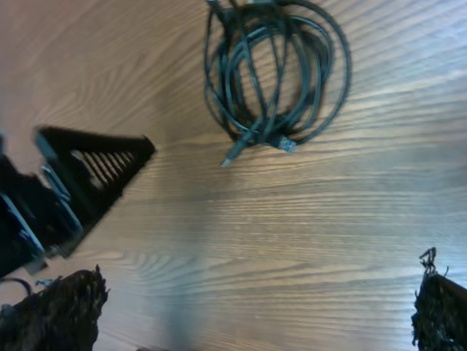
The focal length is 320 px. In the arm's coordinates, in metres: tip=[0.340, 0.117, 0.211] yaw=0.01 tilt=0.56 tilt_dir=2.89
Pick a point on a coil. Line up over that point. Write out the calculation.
Coil: at (339, 78)
Spot straight below the gripper: (397, 149)
Gap right in the image ≈ -0.055 m
Gap up in the image ≈ 0.058 m
Image right, in the arm's axes = (cos(yaw), sin(yaw)) = (cos(0.01), sin(0.01)) = (1.000, 0.010)
Image up, in the arm's axes = (-sin(yaw), cos(yaw)) = (-0.010, 1.000)
Move = gap right × image right + gap up × image up = -0.055 × (1.000, 0.010) + 0.058 × (-0.010, 1.000) = (-0.056, 0.057) m
Target = tip + move = (0.340, 0.117) + (-0.056, 0.057) = (0.284, 0.174) m
Length of the move = √((-0.056)² + 0.057²) = 0.080 m
Already lined up (within 0.02 m)? 0.080 ≥ 0.02, so no
